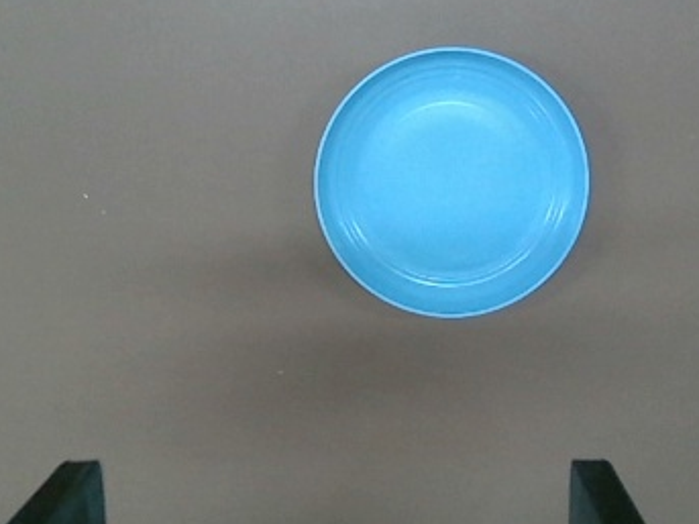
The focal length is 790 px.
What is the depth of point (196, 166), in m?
0.599
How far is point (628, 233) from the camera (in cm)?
59.7
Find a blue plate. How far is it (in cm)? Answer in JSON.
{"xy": [453, 180], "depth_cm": 58.9}
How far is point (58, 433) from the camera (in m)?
0.634
